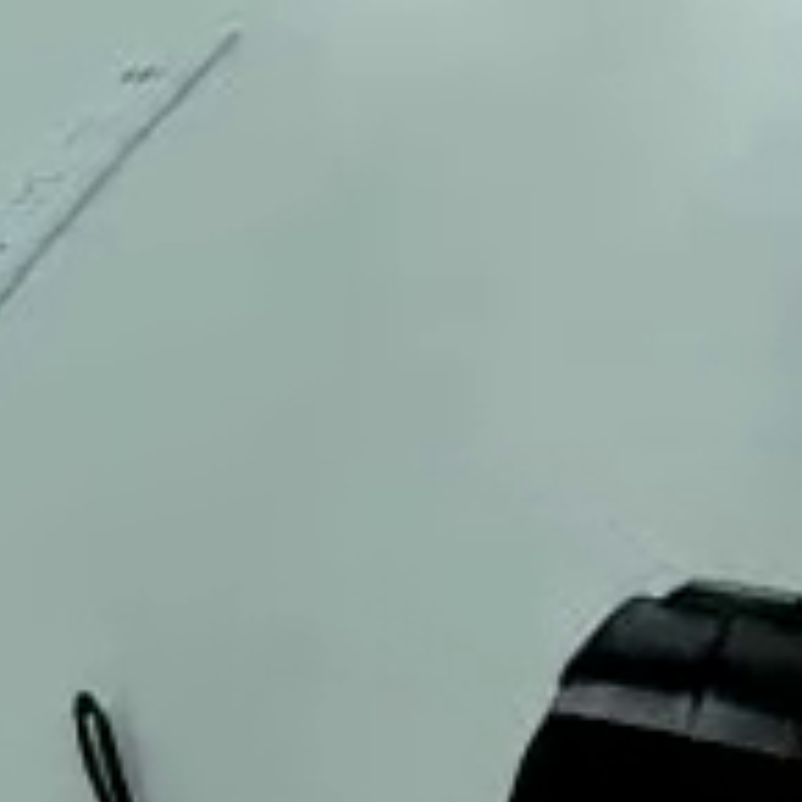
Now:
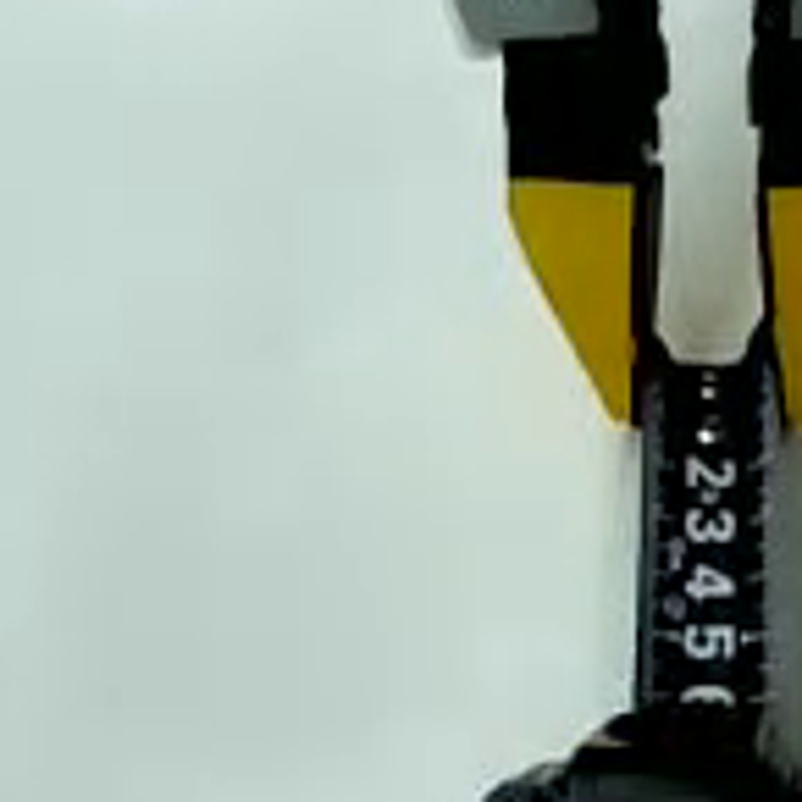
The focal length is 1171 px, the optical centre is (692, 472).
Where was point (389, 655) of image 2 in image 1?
[575, 571]
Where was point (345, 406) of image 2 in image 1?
[571, 395]
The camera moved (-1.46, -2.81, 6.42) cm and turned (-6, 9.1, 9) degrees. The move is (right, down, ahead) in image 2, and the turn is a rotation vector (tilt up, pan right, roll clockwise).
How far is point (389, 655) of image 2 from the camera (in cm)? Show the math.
Match in image 1: (575, 571)
Lens distortion: too large to triangulate
Estimated depth ~ 18.8 cm
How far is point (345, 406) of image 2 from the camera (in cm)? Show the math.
Match in image 1: (571, 395)
Lens distortion: too large to triangulate
Estimated depth ~ 21.7 cm
